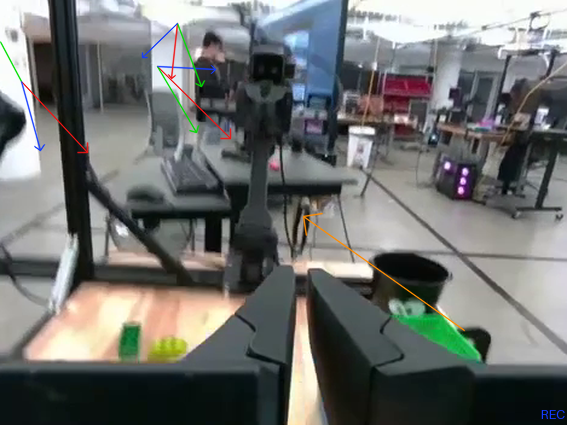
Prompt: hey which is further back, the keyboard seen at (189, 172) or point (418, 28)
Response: Point (418, 28) is more distant.

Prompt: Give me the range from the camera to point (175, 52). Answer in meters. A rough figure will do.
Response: 4.6 metres.

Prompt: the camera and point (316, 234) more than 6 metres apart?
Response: nope

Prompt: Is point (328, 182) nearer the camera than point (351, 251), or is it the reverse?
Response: Point (328, 182) sits closer.

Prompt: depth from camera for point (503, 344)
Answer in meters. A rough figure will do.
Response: Point (503, 344) sits about 2.2 metres away.

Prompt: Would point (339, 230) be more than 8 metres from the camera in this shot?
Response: nope

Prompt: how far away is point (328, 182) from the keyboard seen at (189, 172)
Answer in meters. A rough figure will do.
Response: roughly 0.5 metres

